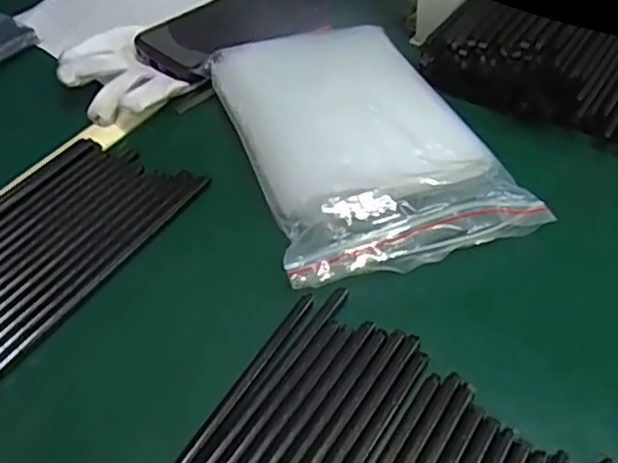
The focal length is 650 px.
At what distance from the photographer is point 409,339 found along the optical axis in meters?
0.332

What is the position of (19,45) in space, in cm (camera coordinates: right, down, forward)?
(-26.3, -16.9, 58.5)

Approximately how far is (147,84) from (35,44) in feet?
0.581

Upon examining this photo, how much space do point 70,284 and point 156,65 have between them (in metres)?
0.214

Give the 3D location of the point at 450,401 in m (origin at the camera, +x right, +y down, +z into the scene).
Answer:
(0.067, 0.080, 0.305)

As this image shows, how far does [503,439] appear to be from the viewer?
291 millimetres

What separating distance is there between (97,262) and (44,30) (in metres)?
0.335

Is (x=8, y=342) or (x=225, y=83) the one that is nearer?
(x=8, y=342)

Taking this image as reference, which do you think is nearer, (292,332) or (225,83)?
(292,332)

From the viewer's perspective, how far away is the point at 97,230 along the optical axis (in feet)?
1.312

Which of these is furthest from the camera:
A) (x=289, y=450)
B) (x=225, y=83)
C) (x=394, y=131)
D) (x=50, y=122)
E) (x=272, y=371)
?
(x=50, y=122)

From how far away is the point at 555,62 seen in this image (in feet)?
1.409

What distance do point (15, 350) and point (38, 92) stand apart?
33.8 cm

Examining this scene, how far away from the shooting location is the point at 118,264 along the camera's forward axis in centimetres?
38.2

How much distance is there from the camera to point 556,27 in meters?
0.443

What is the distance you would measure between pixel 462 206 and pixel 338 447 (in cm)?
15.4

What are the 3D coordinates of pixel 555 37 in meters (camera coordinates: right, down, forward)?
(0.167, -0.131, 0.436)

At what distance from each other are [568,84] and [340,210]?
0.191 meters

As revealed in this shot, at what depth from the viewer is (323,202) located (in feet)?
1.183

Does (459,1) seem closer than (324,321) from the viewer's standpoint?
No

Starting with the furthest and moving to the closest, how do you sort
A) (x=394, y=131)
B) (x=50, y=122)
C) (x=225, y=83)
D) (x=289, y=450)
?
(x=50, y=122), (x=225, y=83), (x=394, y=131), (x=289, y=450)

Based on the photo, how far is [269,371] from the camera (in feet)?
1.057

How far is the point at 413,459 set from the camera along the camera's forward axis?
0.286 metres
